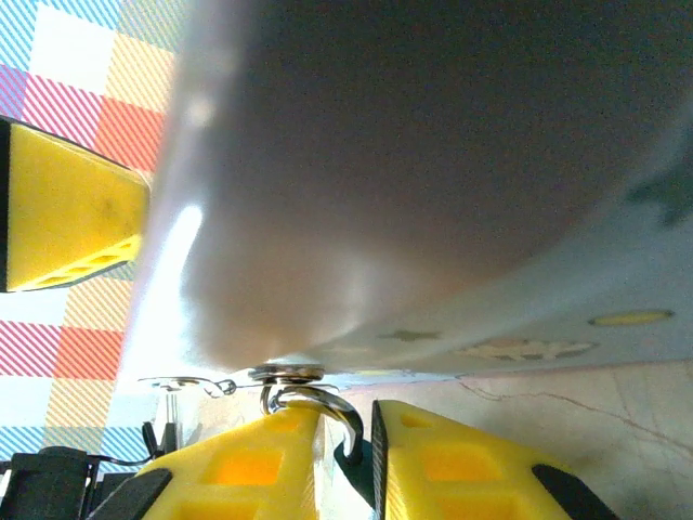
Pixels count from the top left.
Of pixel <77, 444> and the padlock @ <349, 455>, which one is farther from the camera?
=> I think pixel <77, 444>.
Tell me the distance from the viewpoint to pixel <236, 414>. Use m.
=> 0.289 m.
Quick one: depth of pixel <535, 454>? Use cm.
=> Close to 6.7 cm.
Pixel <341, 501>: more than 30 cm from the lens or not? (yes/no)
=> no
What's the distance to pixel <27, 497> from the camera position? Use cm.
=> It's about 36.2 cm away.
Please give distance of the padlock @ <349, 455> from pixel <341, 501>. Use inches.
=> That's roughly 1.6 in.
